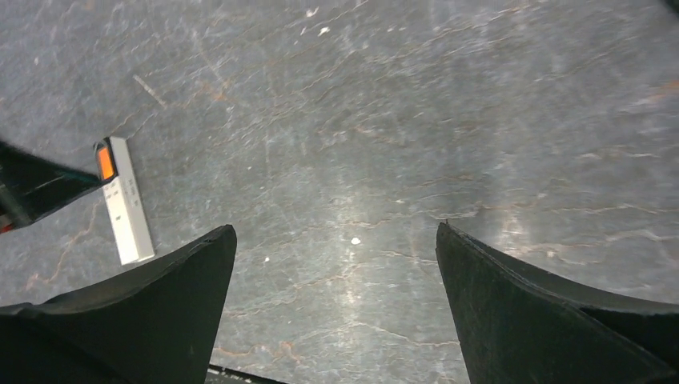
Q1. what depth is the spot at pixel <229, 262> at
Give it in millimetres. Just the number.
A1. 142

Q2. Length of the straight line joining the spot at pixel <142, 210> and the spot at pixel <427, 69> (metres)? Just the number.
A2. 0.360

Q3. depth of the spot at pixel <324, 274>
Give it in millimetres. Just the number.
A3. 333

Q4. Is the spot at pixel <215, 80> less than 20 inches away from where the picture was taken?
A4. Yes.

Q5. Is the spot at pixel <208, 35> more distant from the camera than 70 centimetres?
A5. No.

